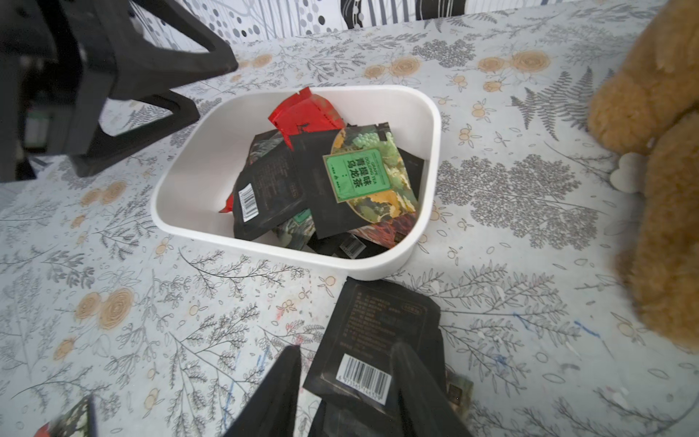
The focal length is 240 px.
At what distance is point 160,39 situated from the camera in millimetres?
543

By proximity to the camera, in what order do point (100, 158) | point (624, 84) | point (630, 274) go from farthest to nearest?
1. point (624, 84)
2. point (630, 274)
3. point (100, 158)

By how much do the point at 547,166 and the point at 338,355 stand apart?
23.6 cm

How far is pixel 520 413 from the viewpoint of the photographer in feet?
0.492

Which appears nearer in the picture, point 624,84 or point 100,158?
point 100,158

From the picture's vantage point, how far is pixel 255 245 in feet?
0.562

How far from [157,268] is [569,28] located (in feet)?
1.805

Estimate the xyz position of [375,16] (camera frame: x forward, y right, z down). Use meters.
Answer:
(0.403, 0.049, -0.311)

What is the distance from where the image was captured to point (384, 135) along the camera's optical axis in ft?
0.689

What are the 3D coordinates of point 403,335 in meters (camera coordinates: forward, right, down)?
(0.173, 0.041, 0.077)

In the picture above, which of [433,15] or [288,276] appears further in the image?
[433,15]

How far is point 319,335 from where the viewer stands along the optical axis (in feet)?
0.649

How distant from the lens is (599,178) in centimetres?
20.6

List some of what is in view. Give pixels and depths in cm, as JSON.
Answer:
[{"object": "barcode sachet", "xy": [363, 332], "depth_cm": 18.1}, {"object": "storage box", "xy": [189, 177], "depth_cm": 25.0}, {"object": "table", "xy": [113, 265], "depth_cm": 28.3}]

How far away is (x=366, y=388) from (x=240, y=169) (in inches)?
10.10

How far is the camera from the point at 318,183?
183mm

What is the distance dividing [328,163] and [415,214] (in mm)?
82

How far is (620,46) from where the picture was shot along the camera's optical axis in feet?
0.883
